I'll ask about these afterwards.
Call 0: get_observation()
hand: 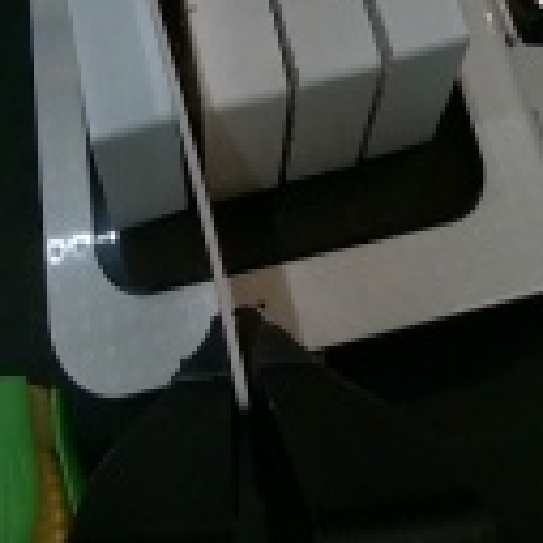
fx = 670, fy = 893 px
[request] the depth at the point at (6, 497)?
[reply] roughly 0.146 metres
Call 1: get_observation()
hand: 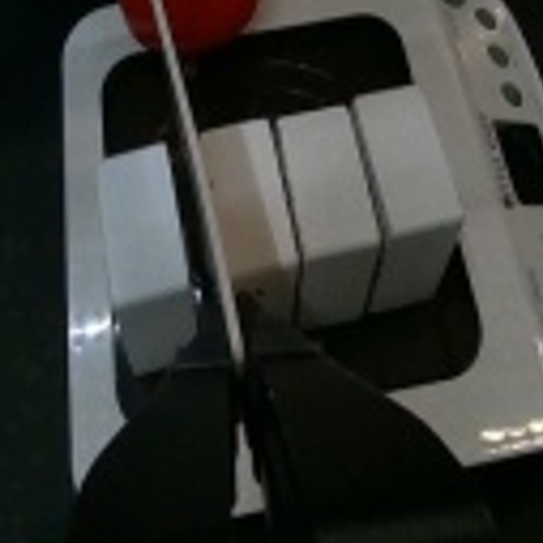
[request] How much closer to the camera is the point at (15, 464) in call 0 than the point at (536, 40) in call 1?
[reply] 0.142 metres
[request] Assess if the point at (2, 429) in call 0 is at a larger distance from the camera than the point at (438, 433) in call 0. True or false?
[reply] false
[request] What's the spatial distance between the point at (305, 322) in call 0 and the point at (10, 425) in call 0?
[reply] roughly 0.078 metres
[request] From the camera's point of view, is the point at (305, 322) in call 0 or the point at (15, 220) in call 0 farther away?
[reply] the point at (15, 220) in call 0
